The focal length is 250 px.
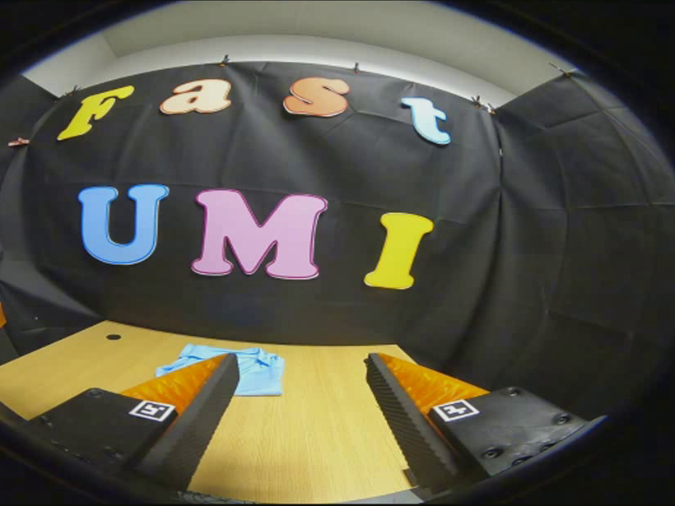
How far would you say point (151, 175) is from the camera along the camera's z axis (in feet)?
1.802

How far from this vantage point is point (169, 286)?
65.5cm

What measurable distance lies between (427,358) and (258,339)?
664 millimetres

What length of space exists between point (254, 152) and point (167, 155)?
27.5 cm

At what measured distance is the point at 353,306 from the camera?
31.60 inches

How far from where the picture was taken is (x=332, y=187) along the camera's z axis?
2.266 feet

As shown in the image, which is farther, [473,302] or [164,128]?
[473,302]

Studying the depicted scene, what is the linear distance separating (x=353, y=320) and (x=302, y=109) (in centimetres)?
79.3

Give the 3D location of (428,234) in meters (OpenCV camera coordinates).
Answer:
(0.304, -0.071, 0.786)

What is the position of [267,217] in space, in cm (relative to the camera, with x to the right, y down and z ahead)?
(-19.3, -11.4, 67.1)

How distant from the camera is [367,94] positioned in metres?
0.644

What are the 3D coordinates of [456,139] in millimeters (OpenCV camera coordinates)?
(460, -479, 735)

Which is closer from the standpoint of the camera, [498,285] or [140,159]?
[140,159]

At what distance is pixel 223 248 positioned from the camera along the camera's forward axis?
66.5 centimetres

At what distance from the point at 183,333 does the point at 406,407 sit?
0.893 metres

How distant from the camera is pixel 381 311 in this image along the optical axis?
32.66 inches

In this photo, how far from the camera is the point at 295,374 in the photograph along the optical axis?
0.627m

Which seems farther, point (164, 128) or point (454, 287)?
point (454, 287)

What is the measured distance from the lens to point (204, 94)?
1.742 feet

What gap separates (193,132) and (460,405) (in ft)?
2.685

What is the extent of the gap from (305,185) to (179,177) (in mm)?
375
